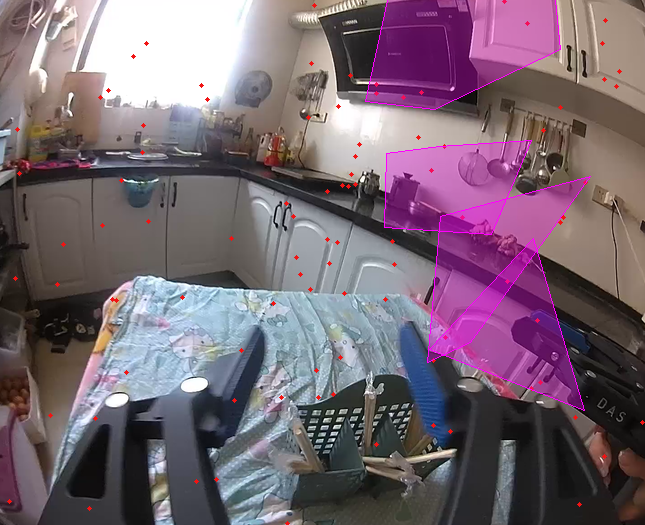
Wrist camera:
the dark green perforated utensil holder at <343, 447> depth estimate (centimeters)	25.5
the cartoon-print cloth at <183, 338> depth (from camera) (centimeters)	44.1
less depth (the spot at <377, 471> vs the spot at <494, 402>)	spot at <494, 402>
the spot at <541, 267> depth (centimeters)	90.2
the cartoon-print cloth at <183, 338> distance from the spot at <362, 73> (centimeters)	157.4
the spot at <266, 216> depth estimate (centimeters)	136.0
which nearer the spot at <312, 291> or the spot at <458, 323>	spot at <458, 323>
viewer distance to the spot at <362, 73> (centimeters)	132.0
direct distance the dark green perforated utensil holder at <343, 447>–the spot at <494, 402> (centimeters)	24.8
